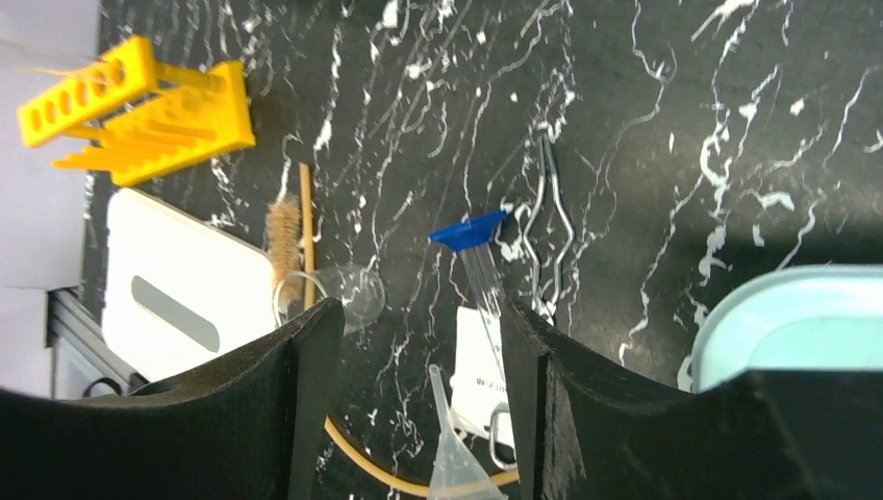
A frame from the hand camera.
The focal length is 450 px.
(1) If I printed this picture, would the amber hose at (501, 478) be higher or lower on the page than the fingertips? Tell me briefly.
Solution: The amber hose at (501, 478) is lower in the picture.
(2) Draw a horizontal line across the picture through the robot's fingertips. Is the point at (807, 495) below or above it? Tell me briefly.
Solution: In the picture, the point at (807, 495) is below the robot's fingertips.
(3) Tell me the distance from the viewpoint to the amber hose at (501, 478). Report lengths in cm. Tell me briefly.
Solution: The camera is 33.5 cm from the amber hose at (501, 478).
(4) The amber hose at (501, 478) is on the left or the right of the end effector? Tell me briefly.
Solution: Right, that's it.
